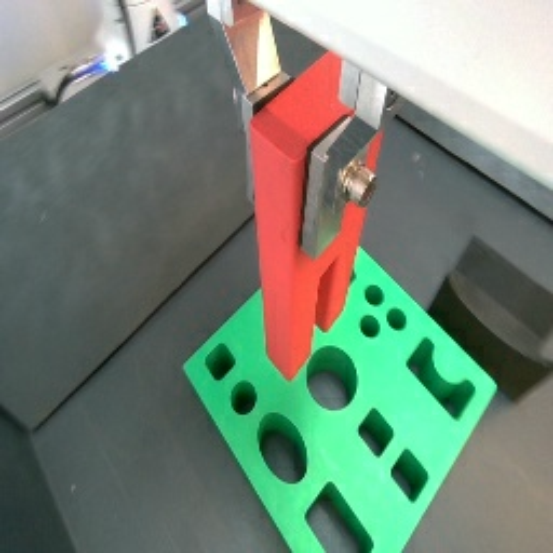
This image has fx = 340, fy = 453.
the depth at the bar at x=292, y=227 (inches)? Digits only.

5.4

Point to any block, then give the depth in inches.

x=346, y=413, 13.0 inches

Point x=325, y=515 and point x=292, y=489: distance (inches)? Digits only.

2.3

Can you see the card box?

no

